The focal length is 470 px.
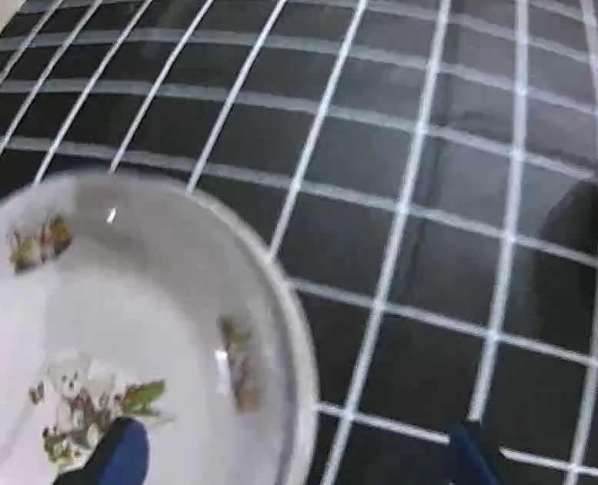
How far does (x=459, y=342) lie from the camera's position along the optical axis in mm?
185

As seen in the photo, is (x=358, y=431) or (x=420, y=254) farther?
(x=420, y=254)

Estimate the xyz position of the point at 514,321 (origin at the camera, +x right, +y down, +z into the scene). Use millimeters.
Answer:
(93, 32, 185)

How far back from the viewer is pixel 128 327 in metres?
0.18

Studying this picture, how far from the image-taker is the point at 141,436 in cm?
10.4

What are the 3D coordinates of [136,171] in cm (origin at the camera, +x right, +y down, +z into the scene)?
(-8.6, -4.0, 23.9)

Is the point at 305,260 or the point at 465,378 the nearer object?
the point at 465,378

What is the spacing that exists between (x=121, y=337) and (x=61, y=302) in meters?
0.04

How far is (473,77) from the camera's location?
240 millimetres

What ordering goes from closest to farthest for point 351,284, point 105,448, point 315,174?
point 105,448
point 351,284
point 315,174

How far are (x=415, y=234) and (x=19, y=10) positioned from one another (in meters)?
0.39

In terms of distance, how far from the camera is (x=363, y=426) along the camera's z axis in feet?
0.58

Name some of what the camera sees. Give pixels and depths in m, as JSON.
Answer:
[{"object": "glossy white plate", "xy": [111, 393], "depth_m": 0.169}]

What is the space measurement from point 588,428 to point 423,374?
8.0 cm

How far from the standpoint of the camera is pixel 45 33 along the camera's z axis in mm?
310

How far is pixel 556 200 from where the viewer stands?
0.675ft

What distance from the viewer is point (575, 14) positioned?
259 mm

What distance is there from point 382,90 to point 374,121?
2.3 centimetres
